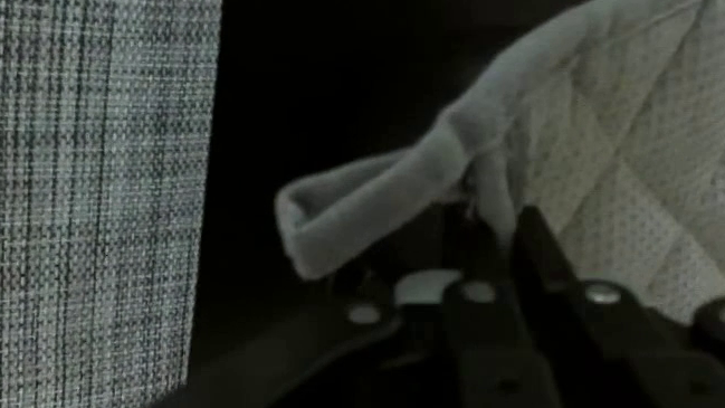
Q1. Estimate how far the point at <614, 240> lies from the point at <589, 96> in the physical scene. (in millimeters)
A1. 38 mm

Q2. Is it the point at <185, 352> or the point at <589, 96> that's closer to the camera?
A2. the point at <589, 96>

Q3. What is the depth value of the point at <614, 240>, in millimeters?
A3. 189 mm

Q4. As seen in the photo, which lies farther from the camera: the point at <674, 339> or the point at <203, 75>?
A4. the point at <203, 75>

